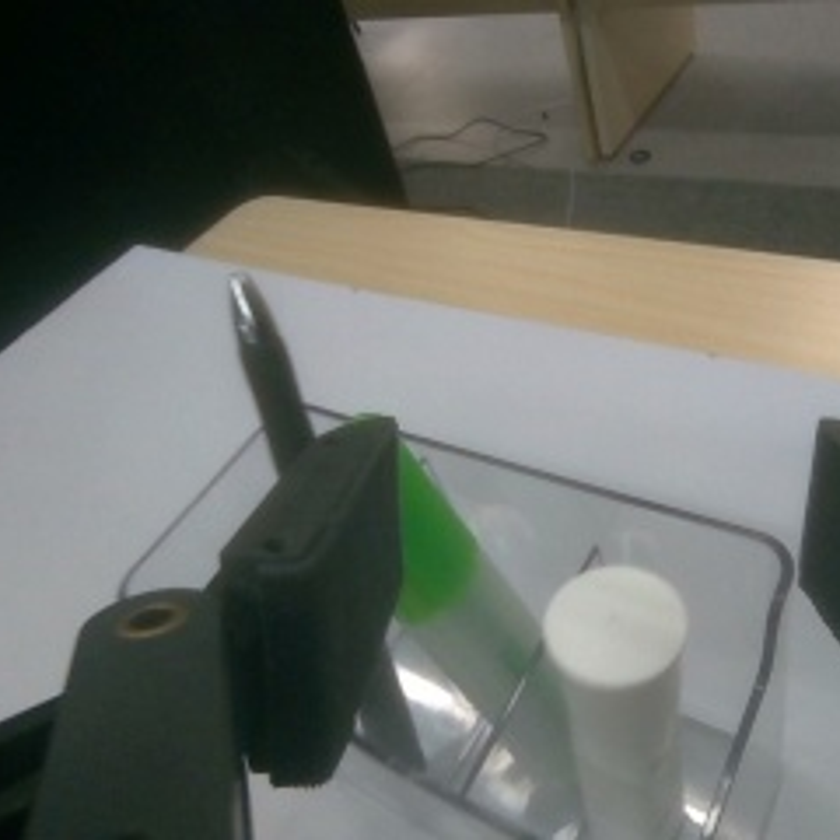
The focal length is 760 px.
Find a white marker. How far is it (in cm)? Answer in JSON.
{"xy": [617, 652], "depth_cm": 13.5}
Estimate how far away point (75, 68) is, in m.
1.023
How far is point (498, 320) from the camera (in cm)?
36.7
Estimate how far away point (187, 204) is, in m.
1.221
